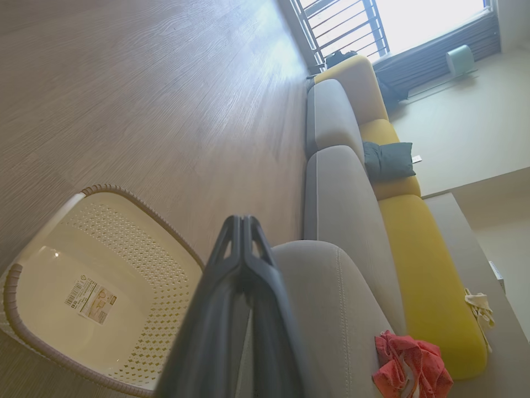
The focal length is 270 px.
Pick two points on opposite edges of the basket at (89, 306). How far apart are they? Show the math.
Physical size ≈ 23.6 cm
Edge pixels: (61, 366), (140, 201)
Size in the image = sqrt((140 - 61)^2 + (366 - 201)^2) = 183 px
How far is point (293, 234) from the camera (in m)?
1.367
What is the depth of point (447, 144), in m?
2.385
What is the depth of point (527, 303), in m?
1.528
